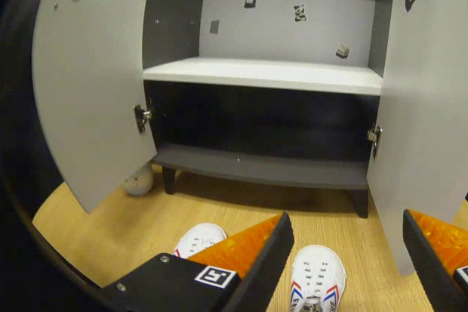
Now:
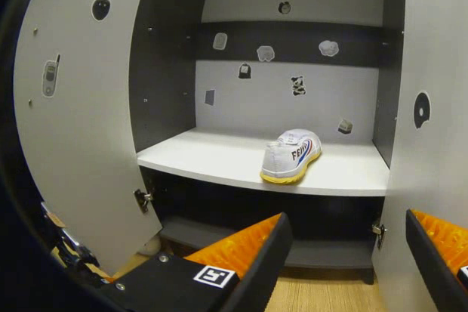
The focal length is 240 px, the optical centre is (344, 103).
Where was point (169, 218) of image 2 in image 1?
[165, 145]
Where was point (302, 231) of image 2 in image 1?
[297, 149]
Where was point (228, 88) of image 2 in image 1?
[233, 17]
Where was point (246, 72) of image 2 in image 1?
[251, 3]
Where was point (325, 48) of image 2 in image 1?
out of view
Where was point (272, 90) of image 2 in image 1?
[274, 17]
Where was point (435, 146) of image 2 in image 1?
[422, 15]
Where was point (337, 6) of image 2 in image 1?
out of view
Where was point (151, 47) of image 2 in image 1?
out of view
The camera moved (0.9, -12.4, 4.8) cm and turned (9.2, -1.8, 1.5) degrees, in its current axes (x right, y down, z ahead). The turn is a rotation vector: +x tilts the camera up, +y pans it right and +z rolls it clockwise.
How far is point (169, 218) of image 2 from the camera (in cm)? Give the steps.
In image 1: (165, 145)
Lens distortion: too large to triangulate
Depth ≈ 40.1 cm
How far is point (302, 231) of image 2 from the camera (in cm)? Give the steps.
In image 1: (297, 149)
Lens distortion: too large to triangulate
Depth ≈ 47.3 cm
